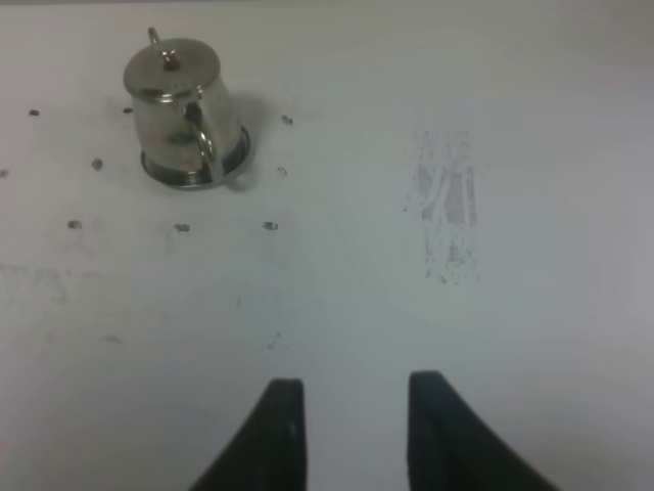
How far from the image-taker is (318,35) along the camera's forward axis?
0.644 meters

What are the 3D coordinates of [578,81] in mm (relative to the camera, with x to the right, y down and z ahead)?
(229, -152, 577)

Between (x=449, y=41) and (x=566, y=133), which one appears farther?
(x=449, y=41)

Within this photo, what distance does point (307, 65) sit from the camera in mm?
612

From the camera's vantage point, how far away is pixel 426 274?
0.448m

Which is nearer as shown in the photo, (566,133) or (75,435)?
(75,435)

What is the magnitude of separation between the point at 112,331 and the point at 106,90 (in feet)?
0.905

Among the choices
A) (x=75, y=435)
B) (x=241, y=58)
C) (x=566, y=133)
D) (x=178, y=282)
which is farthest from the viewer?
(x=241, y=58)

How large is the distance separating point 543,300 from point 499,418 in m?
0.096

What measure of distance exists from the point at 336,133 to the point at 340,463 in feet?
0.954

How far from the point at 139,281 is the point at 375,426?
202 mm

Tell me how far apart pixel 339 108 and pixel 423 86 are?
0.273ft

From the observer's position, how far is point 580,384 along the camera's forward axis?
1.281 feet

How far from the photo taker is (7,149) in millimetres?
553

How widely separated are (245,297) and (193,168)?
117 mm

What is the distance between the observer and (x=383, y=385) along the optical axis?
396mm

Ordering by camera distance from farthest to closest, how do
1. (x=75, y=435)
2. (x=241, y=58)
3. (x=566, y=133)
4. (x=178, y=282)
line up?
(x=241, y=58), (x=566, y=133), (x=178, y=282), (x=75, y=435)

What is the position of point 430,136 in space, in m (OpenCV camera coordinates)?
(0.088, -0.096, 0.540)

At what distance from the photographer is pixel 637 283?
1.427 ft

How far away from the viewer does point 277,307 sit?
43.7 centimetres

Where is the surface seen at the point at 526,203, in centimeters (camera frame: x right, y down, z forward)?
(15.3, -3.4, 48.6)

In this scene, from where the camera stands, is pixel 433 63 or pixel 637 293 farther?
pixel 433 63

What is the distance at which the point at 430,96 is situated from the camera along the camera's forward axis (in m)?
0.574
